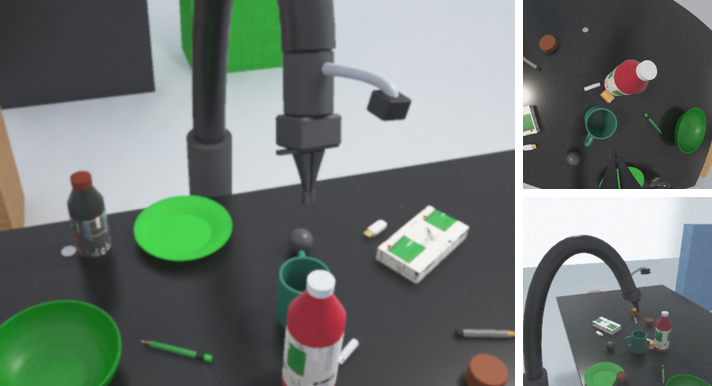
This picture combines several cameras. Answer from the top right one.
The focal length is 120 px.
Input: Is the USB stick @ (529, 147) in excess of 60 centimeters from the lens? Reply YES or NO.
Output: NO
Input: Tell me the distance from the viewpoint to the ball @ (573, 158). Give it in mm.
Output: 280 millimeters
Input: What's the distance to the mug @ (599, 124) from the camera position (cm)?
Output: 33.7 centimeters
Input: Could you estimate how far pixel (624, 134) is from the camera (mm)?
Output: 361 millimeters
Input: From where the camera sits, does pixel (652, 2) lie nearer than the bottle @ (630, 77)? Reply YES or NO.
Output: NO
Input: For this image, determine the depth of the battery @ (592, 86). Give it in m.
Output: 0.329 meters
